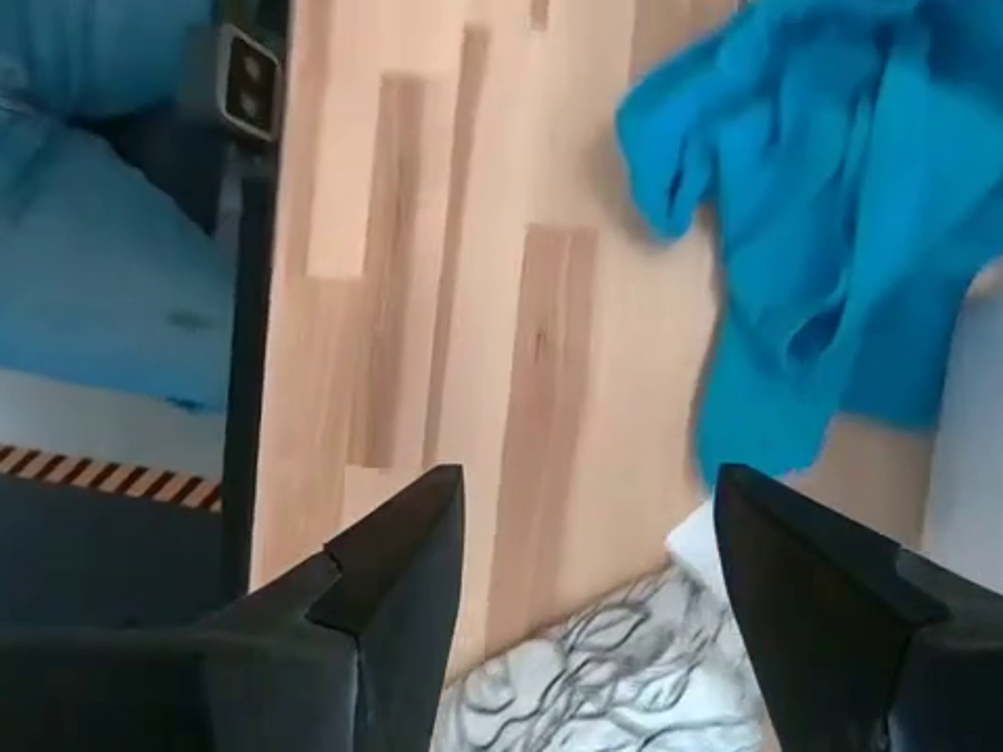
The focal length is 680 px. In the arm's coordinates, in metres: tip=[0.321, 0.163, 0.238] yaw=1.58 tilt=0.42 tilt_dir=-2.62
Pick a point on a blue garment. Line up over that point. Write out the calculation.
Blue garment: pixel (843, 118)
Where the gripper would land: (638, 418)
Error right in the picture ≈ 0.085 m
Error up in the picture ≈ 0.128 m
Picture right, in the arm's axes = (cos(yaw), sin(yaw)) = (cos(1.58), sin(1.58)) = (-0.009, 1.000)
Picture up, in the arm's axes = (-sin(yaw), cos(yaw)) = (-1.000, -0.009)
Move = error right × picture right + error up × picture up = 0.085 × (-0.009, 1.000) + 0.128 × (-1.000, -0.009) = (-0.129, 0.084) m
New position = tip + move = (0.321, 0.163) + (-0.129, 0.084) = (0.192, 0.247) m
Length of the move = √((-0.129)² + 0.084²) = 0.154 m
Lined up already (within 0.02 m)? 0.154 ≥ 0.02, so no
